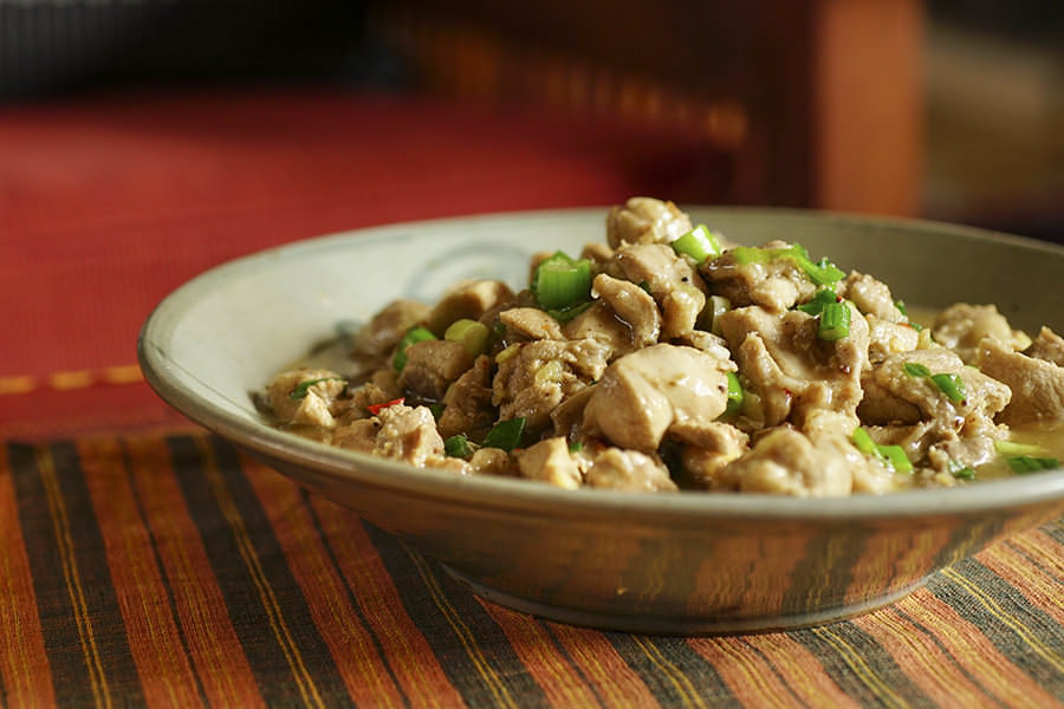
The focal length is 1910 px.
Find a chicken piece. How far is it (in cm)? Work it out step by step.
Location: (797, 362)
Edge pixels: (721, 331), (863, 392)
Apparent size = √((863 − 721)² + (392 − 331)²) = 155 px
Physical size ≈ 3.7 cm
Depth = focal length × physical size / apparent size = 1910 × 3.7 / 155 = 45.6 cm
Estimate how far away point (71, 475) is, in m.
0.541
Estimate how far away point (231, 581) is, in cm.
46.7
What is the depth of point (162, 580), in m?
0.468
